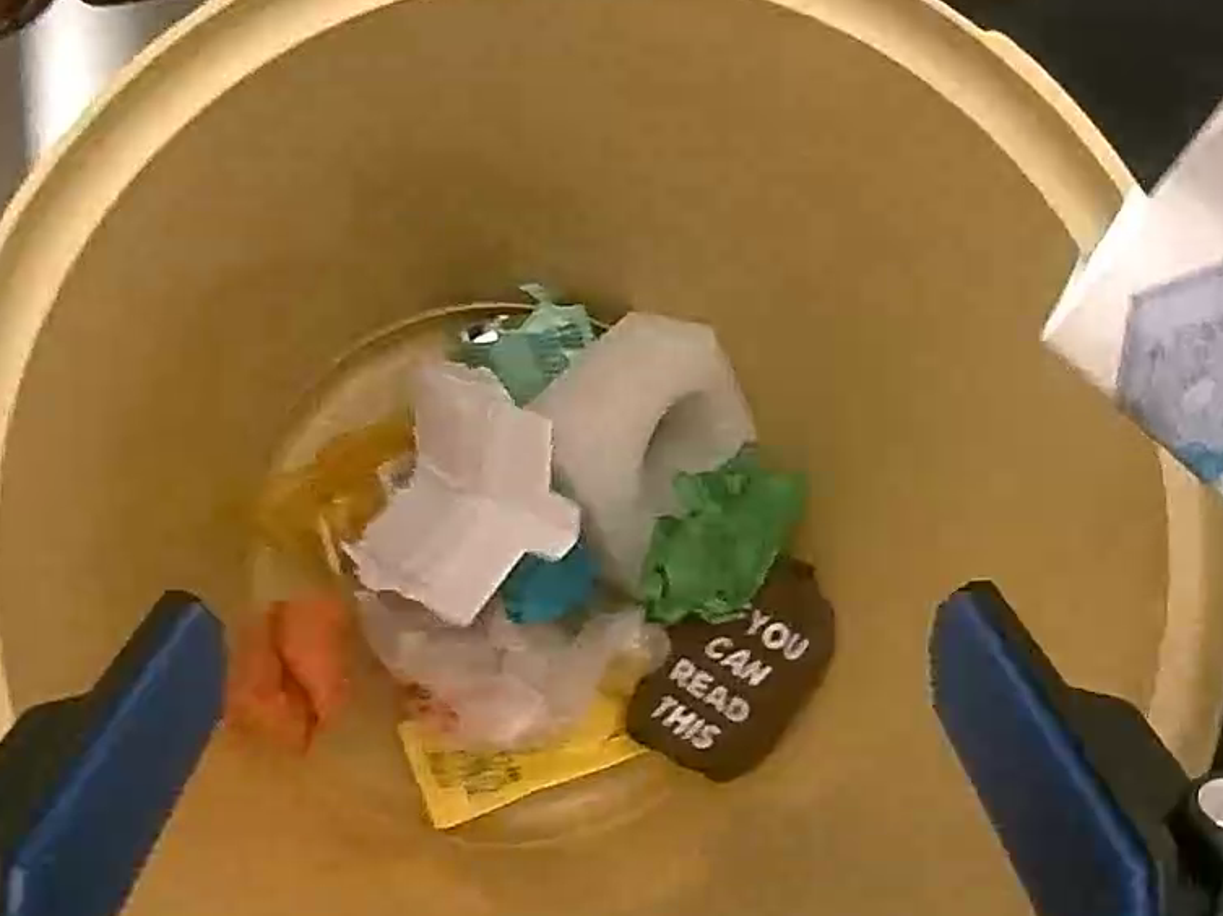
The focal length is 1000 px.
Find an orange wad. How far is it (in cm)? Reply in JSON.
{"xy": [293, 665], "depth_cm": 35.4}
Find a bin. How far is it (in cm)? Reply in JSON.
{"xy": [90, 291], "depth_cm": 18.4}
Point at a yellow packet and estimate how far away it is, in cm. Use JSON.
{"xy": [496, 770], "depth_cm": 37.1}
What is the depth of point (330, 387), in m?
0.391
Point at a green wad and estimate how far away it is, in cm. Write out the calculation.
Pixel: (715, 535)
Edges: (677, 624), (764, 458)
Span in the image = sqrt((764 - 677)^2 + (624 - 458)^2) = 187 px
Real span ≈ 7.3 cm
Distance from the camera = focal length * real span / span in the image = 1000 * 7.3 / 187 = 39.0 cm
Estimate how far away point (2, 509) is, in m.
0.163
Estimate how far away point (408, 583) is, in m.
0.350
